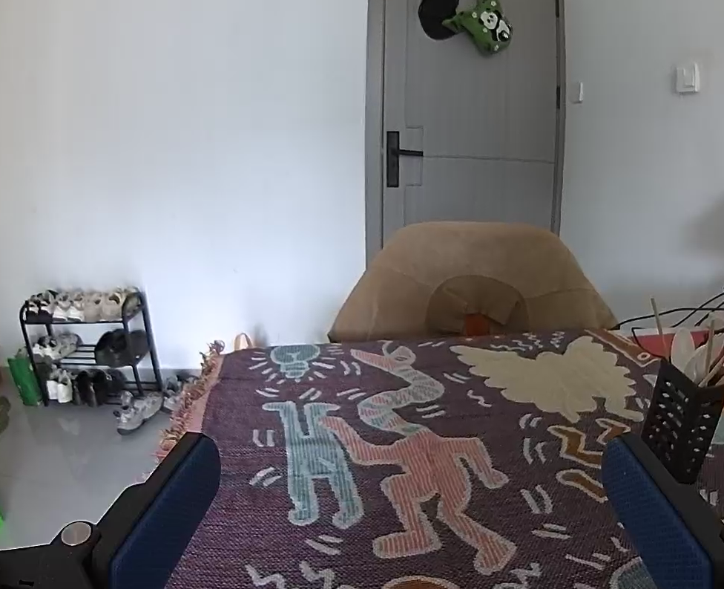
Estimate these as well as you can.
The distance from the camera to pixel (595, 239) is 163.7 centimetres.
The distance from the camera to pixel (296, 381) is 63.4 centimetres.
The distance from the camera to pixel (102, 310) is 169.0 centimetres.
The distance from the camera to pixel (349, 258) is 195.9 centimetres.
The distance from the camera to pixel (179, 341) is 202.2 centimetres.
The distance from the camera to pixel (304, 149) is 180.6 centimetres.
